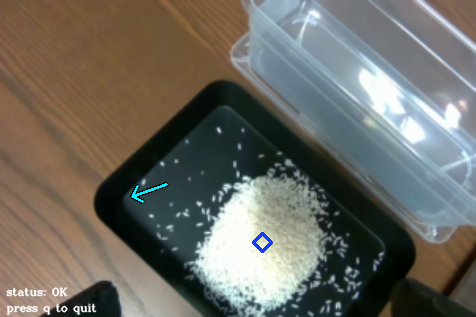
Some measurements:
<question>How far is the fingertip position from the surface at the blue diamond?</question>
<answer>24.6 cm</answer>
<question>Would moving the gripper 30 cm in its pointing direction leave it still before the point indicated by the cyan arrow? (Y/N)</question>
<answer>N</answer>
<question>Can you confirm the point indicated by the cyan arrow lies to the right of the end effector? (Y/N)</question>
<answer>N</answer>
